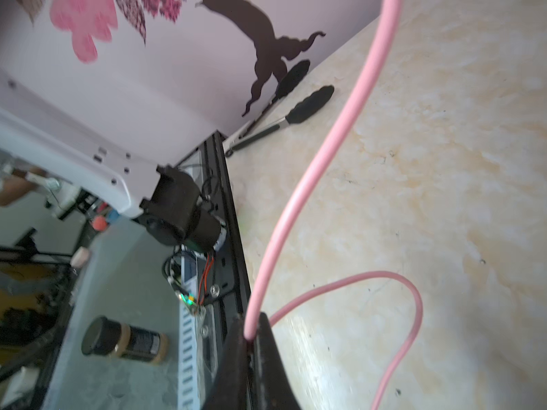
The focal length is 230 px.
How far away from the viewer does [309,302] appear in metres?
0.275

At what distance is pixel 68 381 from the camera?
420 mm

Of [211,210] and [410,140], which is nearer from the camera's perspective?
[410,140]

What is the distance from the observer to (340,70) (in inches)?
17.51

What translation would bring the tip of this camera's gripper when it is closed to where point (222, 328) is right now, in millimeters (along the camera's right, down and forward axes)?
(-60, 110, 217)

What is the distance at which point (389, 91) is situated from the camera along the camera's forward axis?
1.180 ft

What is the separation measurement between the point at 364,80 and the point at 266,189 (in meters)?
0.329

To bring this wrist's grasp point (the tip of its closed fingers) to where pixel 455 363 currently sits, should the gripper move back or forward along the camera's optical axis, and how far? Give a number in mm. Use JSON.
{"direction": "forward", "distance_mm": 105}

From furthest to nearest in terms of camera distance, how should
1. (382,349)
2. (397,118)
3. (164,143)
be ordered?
(164,143), (397,118), (382,349)

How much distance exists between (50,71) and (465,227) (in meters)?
0.708

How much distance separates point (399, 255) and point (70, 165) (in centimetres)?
33.7

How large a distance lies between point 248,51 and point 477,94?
1.355 feet

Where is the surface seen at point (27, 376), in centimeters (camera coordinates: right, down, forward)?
(-57.1, 37.2, 49.1)

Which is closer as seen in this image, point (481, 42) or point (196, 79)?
point (481, 42)

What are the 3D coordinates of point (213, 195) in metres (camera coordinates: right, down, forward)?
(-0.123, -0.018, 0.447)

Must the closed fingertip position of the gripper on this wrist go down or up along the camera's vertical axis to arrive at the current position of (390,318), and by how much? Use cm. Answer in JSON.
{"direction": "down", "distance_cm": 5.3}

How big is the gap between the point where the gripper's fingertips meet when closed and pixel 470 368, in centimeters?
19.8

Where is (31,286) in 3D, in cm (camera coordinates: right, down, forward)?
(-245.3, 77.5, 211.4)

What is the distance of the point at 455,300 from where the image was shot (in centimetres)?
21.7

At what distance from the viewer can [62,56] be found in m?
0.400

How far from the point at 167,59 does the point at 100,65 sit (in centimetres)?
13.4

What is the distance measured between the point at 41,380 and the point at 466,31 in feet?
3.219

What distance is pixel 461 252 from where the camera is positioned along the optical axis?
9.07 inches

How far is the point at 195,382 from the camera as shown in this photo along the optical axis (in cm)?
29.2

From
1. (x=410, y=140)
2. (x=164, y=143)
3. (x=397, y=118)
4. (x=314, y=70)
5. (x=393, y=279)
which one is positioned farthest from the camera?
(x=164, y=143)

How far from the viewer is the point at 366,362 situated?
0.226 m

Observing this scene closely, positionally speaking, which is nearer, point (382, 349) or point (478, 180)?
point (382, 349)
